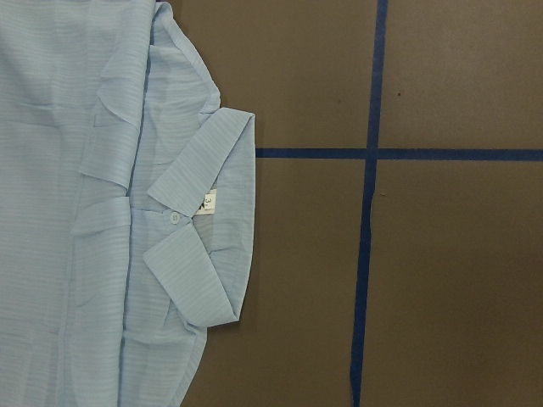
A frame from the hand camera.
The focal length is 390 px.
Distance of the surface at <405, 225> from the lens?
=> Estimated at 33.3 cm.
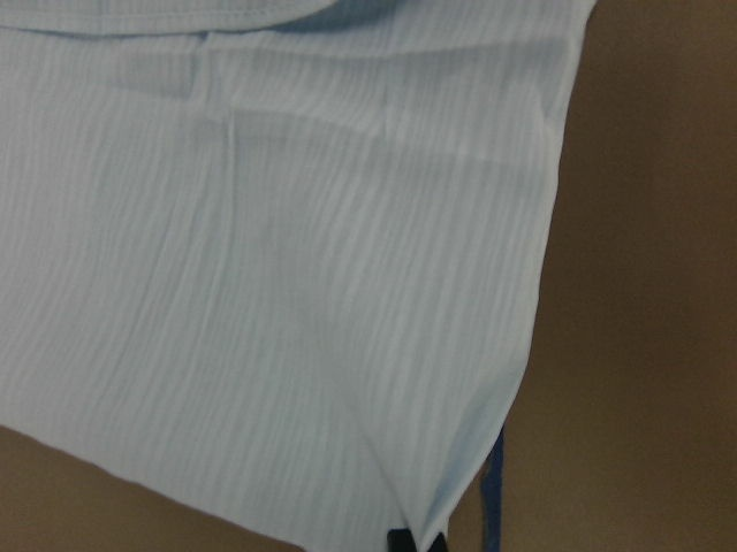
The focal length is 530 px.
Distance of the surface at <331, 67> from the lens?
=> Estimated at 22.0 cm.
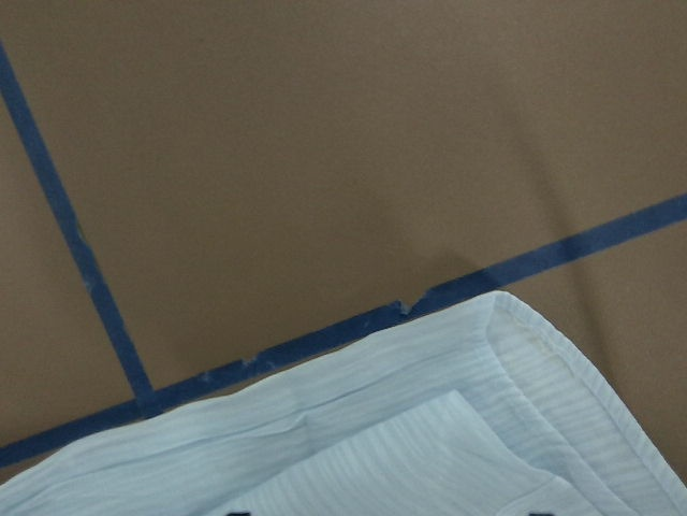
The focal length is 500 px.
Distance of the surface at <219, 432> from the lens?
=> Estimated at 21.4 cm.
